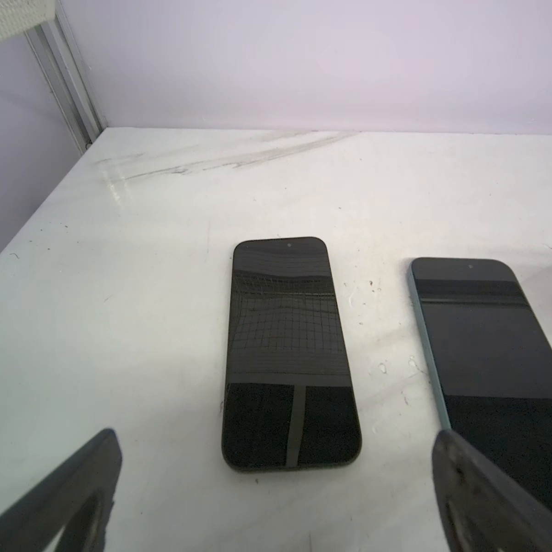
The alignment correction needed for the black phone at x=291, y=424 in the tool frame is 0.3 in right and 2.1 in down.
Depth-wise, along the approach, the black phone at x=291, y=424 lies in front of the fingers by 2.0 in.
